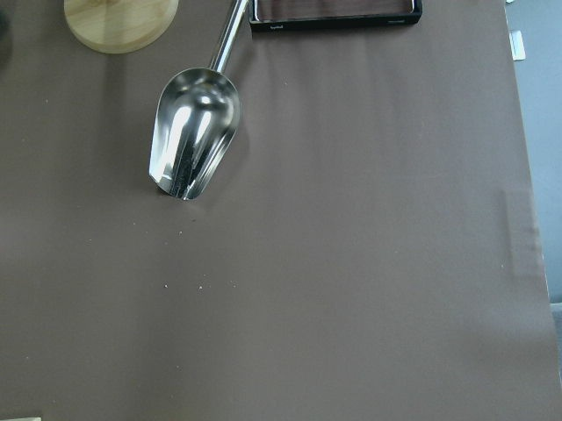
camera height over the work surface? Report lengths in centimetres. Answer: Around 45.8 cm.
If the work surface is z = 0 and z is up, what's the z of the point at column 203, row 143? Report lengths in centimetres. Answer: Around 2.5 cm.
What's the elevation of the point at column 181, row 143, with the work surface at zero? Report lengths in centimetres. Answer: Around 2.5 cm.
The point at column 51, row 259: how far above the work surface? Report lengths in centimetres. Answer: Around 0.0 cm.
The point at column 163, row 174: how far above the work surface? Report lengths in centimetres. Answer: Around 2.0 cm.
